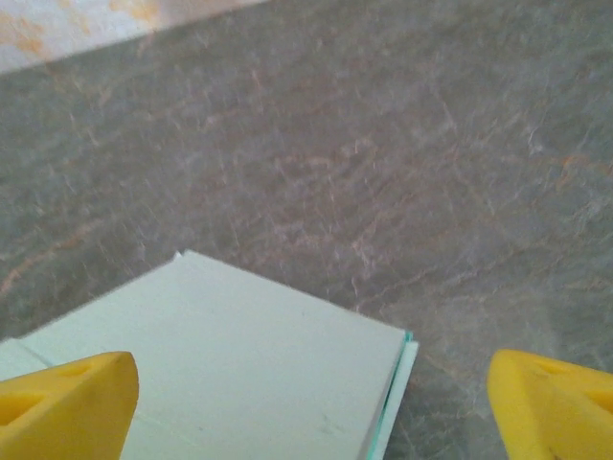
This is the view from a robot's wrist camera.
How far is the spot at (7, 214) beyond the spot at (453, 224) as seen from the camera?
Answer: Estimated 10 cm.
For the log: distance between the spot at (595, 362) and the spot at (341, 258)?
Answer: About 15 cm apart.
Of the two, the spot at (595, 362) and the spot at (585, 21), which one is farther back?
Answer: Probably the spot at (585, 21).
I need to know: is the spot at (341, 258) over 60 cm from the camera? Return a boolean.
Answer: False
